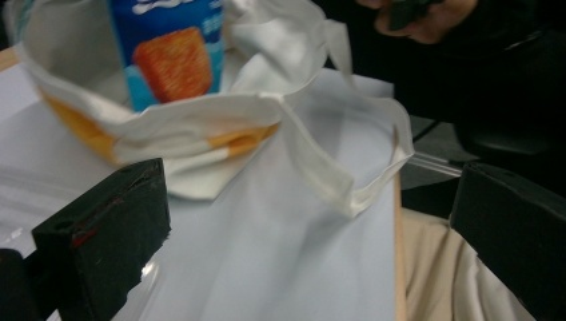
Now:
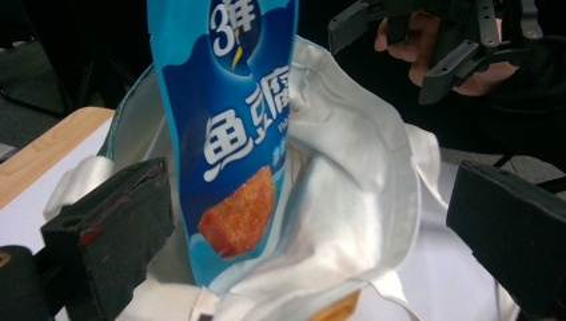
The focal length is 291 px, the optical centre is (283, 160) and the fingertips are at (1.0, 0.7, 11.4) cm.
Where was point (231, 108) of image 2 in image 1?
out of view
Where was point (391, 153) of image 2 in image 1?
[316, 49]
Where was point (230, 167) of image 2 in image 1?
[159, 11]
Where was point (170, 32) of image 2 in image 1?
out of view
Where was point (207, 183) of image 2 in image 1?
[137, 16]
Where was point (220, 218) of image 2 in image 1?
[154, 59]
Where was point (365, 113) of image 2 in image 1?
[298, 20]
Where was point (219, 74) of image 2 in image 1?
out of view
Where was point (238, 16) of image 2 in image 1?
out of view
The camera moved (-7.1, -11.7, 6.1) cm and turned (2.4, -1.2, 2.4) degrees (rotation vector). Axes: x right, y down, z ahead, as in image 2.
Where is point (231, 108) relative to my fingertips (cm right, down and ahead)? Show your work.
In image 1: out of view, so can't triangulate
Depth ≈ 18.3 cm
Right of the camera = (x - centre x) · depth / focal length = (231 - 283) · 18.3 / 291 = -3.3 cm
Down from the camera = (y - centre y) · depth / focal length = (108 - 160) · 18.3 / 291 = -3.3 cm
Offset = (right, down, depth) - fingertips = (-3.3, -3.3, 18.3) - (1.0, 0.7, 11.4) = (-4.3, -4.0, 6.9) cm
Would closing now pinch that exact spot? no
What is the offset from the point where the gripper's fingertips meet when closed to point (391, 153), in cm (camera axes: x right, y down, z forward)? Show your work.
In image 1: (316, 49)
Lens distortion: small
With the camera's turn undone = (316, 49) rotated by (-2.4, 1.2, -2.4) degrees = (317, 61)
Parallax in y = 61 - 153 = -92 px
Pixels from centre = 61 - 160 = -99 px
Depth = (focal length · move down - pixels from centre · move ahead) / parallax = (291 · (-11.7) - (-99) · 6.1) / (-92) = (-3404.7 - (-603.9)) / (-92) = -2800.8 / (-92) = 30.4 cm
Right of the camera = (x - centre x) · depth / focal length = (391 - 283) · 30.4 / 291 = 11.3 cm
Down from the camera = (y - centre y) · depth / focal length = (153 - 160) · 30.4 / 291 = -0.7 cm
Offset = (right, down, depth) - fingertips = (11.3, -0.7, 30.4) - (1.0, 0.7, 11.4) = (10.3, -1.4, 19.0) cm
Would closing now pinch that exact spot? no
